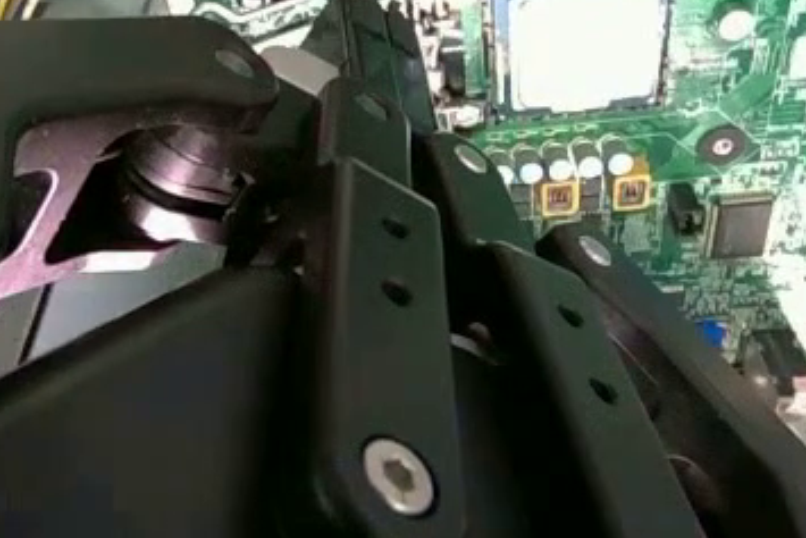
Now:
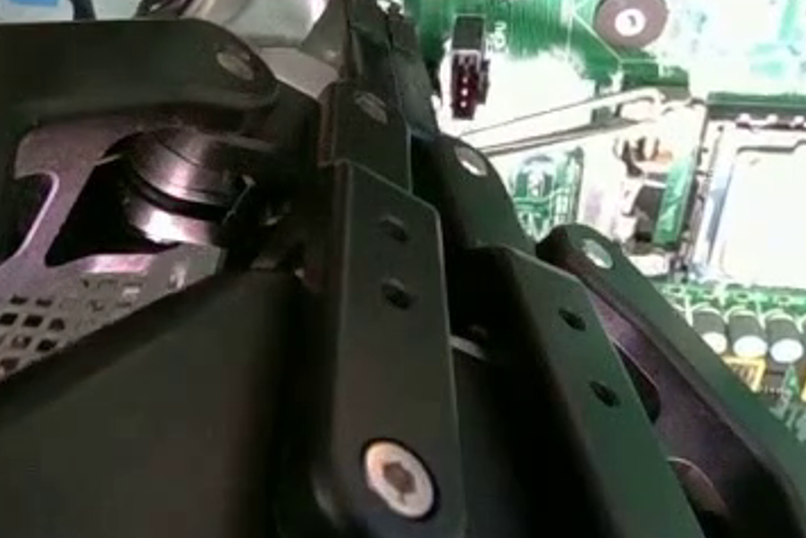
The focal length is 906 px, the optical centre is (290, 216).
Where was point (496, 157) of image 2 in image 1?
hidden
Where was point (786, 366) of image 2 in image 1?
[597, 185]
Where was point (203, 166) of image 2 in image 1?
moved
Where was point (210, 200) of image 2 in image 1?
moved
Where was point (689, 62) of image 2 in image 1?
out of view
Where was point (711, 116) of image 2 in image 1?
out of view
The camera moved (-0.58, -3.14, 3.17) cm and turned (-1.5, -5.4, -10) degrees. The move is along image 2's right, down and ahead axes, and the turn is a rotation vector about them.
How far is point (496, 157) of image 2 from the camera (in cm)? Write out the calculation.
Same point in image 1: hidden, so can't triangulate
Depth ~ 17.9 cm
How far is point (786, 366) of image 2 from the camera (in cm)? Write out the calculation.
Same point in image 1: (597, 185)
Lens distortion: small
Corrected for the turn = (597, 185) rotated by (1.5, 5.4, 10) degrees = (698, 223)
Shift in y = 223 - 366 = -143 px
Pixels from centre = 223 - 216 = 7 px
Depth = (focal length * move down - pixels from centre * move ahead) / shift = (906 * (-3.14) - 7 * 3.17) / (-143) = (-2844.84 - 22.19) / (-143) = -2867.03 / (-143) = 20.0 cm
